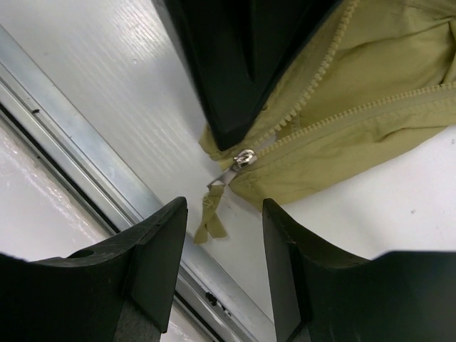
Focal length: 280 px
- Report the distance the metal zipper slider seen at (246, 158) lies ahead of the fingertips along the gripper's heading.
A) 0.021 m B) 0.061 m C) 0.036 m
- A
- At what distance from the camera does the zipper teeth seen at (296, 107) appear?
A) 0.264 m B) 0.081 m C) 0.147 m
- C
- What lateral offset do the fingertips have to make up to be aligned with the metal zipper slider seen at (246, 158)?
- 0.012 m right.
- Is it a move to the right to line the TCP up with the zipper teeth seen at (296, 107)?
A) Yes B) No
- A
